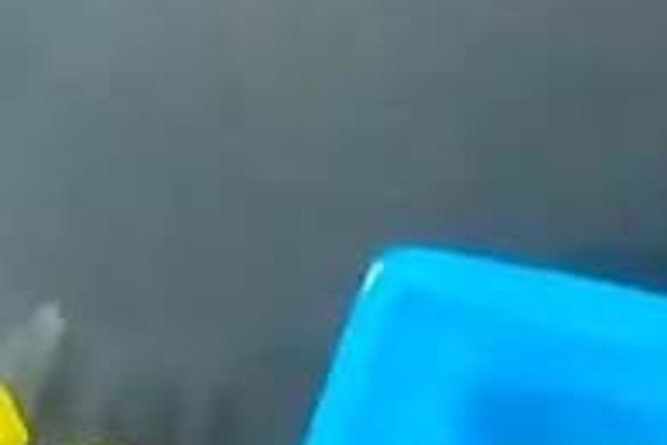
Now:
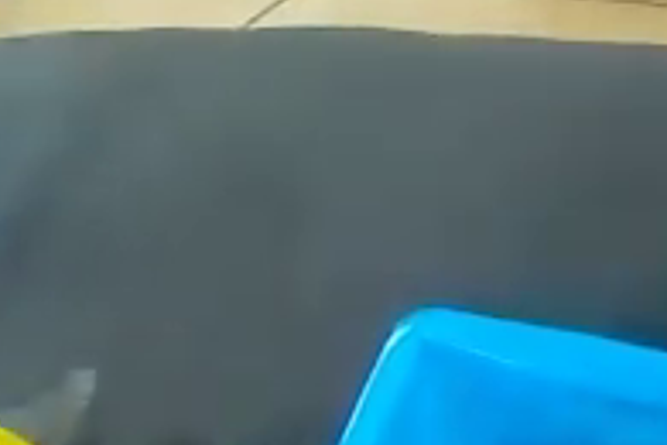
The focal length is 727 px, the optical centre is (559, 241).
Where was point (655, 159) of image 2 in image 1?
[622, 69]
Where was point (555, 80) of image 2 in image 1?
out of view
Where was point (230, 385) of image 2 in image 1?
[198, 314]
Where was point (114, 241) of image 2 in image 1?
[70, 168]
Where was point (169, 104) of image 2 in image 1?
[118, 19]
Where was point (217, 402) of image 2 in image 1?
[185, 333]
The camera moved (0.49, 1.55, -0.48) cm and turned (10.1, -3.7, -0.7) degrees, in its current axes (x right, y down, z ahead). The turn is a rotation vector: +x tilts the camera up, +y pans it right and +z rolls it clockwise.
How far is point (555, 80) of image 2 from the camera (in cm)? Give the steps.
Match in image 1: out of view, so can't triangulate
Depth by eye ~ 31.5 cm
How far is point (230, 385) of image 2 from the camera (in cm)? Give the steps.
Match in image 1: (198, 314)
Lens distortion: too large to triangulate
Depth by eye ~ 25.6 cm
